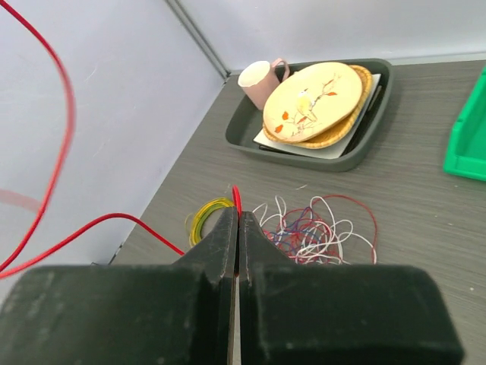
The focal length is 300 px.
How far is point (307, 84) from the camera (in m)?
0.622
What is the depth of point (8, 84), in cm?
61.5
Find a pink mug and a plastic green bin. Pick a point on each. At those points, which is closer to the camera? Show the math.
Pink mug: pixel (259, 80), depth ≈ 67.4 cm
Plastic green bin: pixel (465, 161), depth ≈ 41.7 cm
Depths: 41.7 < 67.4
Closer: plastic green bin
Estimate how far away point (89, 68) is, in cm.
71.7
